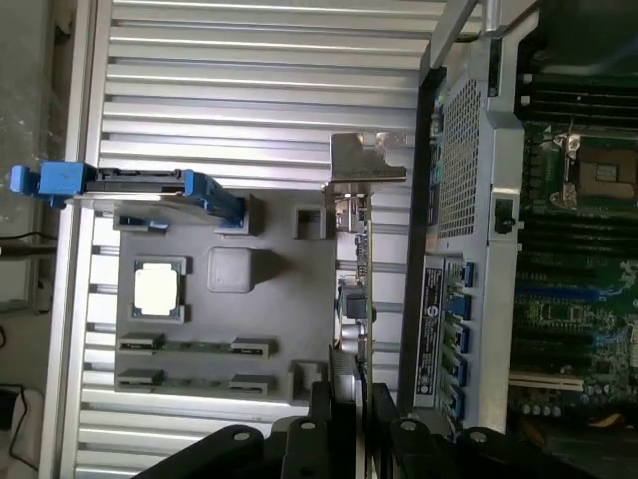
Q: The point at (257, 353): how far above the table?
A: approximately 19 mm
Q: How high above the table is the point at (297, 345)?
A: approximately 0 mm
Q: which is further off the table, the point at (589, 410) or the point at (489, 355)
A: the point at (489, 355)
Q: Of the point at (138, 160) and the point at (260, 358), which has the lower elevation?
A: the point at (138, 160)
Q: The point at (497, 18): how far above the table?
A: approximately 160 mm
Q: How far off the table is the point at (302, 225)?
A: approximately 25 mm
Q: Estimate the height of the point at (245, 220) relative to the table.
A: approximately 47 mm
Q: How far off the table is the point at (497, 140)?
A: approximately 166 mm
